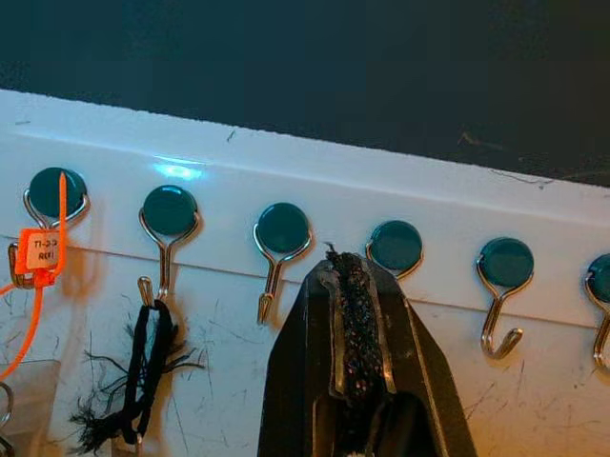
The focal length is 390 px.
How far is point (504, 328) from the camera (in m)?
0.144
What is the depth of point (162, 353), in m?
0.133
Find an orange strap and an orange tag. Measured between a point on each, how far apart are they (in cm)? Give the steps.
Orange strap: pixel (43, 276), depth ≈ 12.3 cm
Orange tag: pixel (39, 245), depth ≈ 12.2 cm
Offset across the image ≈ 1.0 cm
Depth offset = 12.3 − 12.2 = 0.1 cm
Straight-line distance = √(offset across the image² + depth offset²) = √(1.0² + 0.1²) = 1.0 cm
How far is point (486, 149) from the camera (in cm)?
14.8
